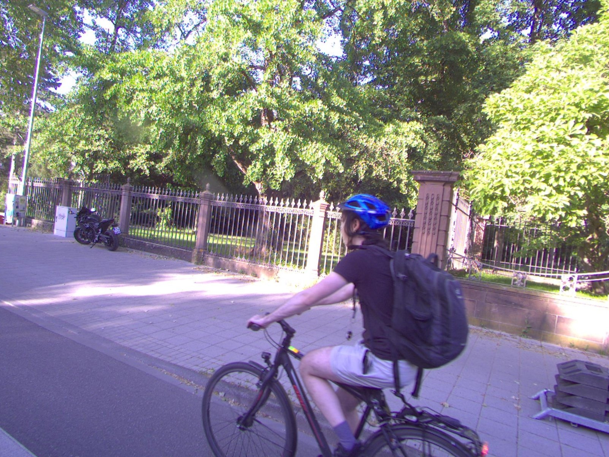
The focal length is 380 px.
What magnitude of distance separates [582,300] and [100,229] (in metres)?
12.1

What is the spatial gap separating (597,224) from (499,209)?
12.6 feet

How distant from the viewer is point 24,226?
619 inches

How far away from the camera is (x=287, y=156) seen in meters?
9.25

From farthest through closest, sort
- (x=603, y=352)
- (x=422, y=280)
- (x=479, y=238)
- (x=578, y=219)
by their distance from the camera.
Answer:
(x=479, y=238) → (x=603, y=352) → (x=578, y=219) → (x=422, y=280)

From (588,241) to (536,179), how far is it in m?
4.14

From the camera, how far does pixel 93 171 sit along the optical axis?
16048 mm

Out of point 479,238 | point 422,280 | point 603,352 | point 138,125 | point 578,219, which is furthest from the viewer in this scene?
point 479,238

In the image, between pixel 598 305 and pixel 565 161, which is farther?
pixel 598 305

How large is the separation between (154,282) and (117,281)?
2.41ft

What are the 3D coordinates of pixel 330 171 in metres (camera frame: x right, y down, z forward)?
(0.99, -2.08, 14.46)

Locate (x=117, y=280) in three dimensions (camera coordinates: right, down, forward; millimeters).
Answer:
(-3877, 1032, 7692)

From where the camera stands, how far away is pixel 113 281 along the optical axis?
297 inches

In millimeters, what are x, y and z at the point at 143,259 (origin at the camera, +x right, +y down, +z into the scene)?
(-4542, 834, 10489)

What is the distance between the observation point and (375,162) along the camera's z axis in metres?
10.6

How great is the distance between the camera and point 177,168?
30.4 metres

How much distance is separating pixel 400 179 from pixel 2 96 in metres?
26.1

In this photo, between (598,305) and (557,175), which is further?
(598,305)

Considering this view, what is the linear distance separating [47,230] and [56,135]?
422cm

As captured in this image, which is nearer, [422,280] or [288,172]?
[422,280]

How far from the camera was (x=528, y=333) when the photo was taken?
21.4 ft

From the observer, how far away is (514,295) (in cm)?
666

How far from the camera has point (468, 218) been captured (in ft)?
38.9
